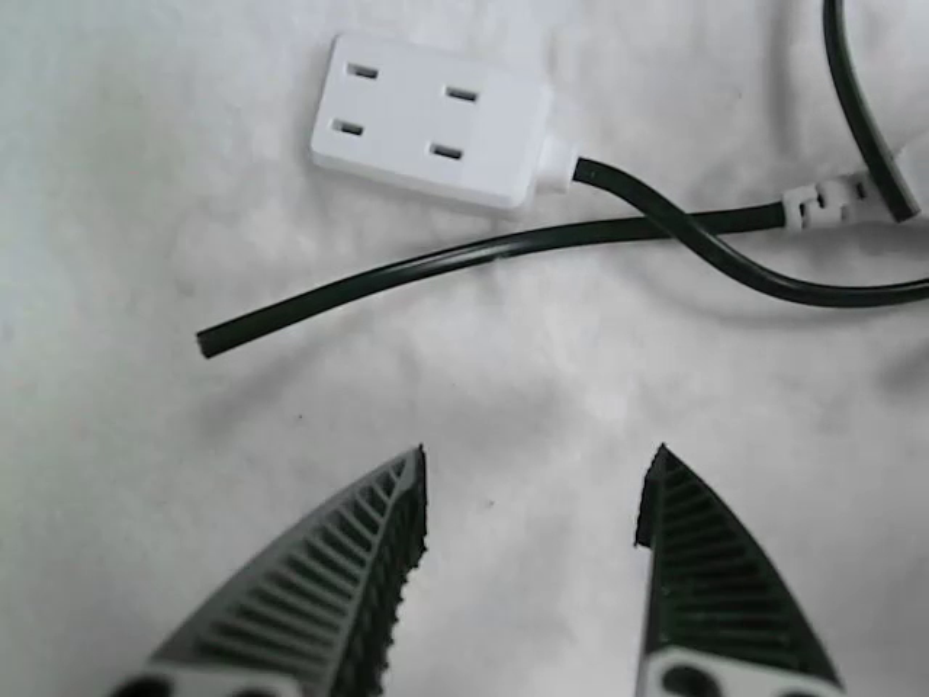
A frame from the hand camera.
- How broad is the white plug at (433, 122)?
[A] 17mm
[B] 28mm
- [B] 28mm
- How big is the white plug at (433, 122) along its longest side?
[A] 102mm
[B] 54mm
[C] 29mm
- [B] 54mm
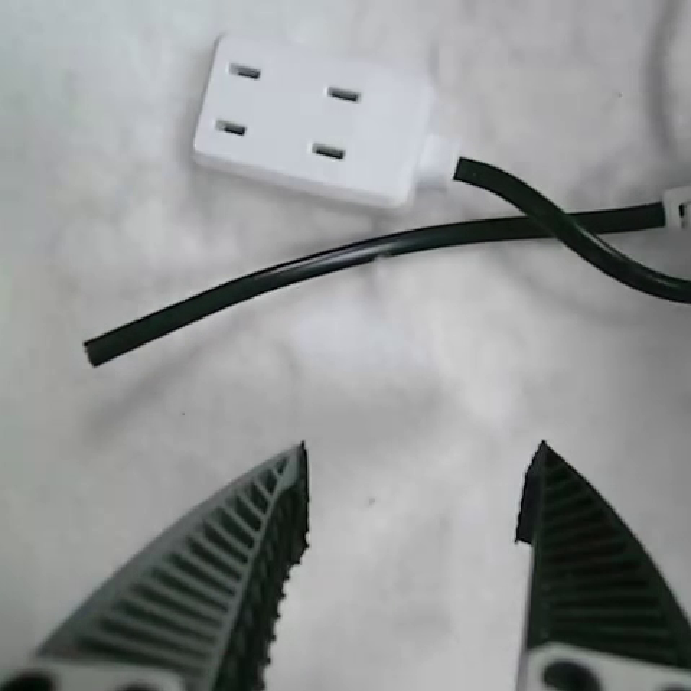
- How broad is the white rectangular plastic outlet block?
[A] 27mm
[B] 129mm
[C] 77mm
[D] 46mm
- [A] 27mm
- How big is the white rectangular plastic outlet block along its longest side?
[A] 48mm
[B] 361mm
[C] 184mm
[D] 94mm
- [A] 48mm
